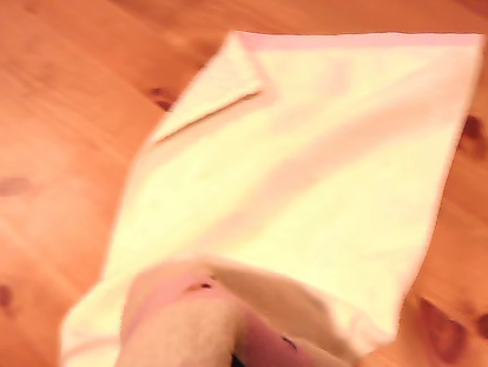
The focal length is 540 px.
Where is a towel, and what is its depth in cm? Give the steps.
Pixel: (276, 221)
Edge pixels: (122, 197), (401, 300)
Apparent size = √((401 - 122)² + (300 - 197)²) = 297 px
Real size ≈ 19.9 cm
Distance = focal length · real size / apparent size = 540 · 19.9 / 297 = 36.2 cm
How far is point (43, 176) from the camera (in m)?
0.404
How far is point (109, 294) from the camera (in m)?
0.360
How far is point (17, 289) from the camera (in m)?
0.379
